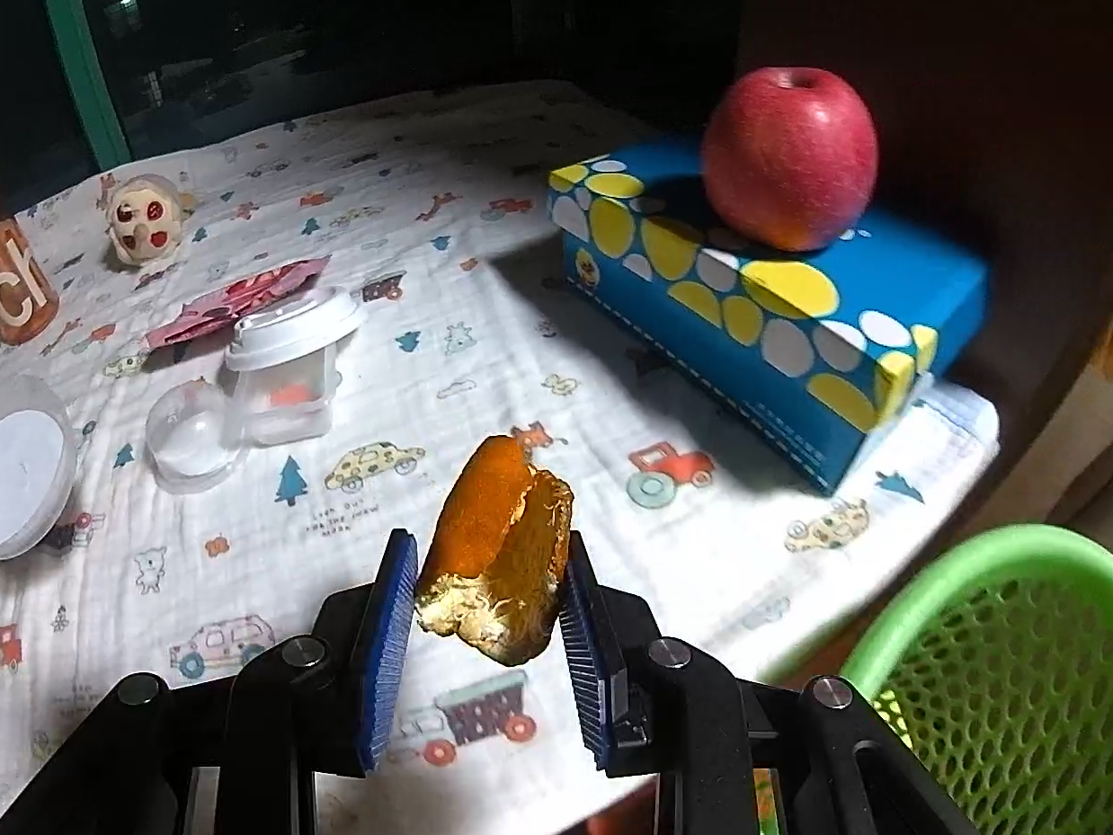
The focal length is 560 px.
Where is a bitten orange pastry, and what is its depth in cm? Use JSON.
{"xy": [487, 587], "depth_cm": 10.3}
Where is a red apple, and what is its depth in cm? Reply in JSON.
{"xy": [792, 148], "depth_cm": 17.7}
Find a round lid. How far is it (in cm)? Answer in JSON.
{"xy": [312, 319], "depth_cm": 28.8}
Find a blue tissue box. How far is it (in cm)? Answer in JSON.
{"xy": [822, 343], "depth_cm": 18.4}
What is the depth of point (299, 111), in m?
0.63
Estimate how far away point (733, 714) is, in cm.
6.1
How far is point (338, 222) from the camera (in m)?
0.46
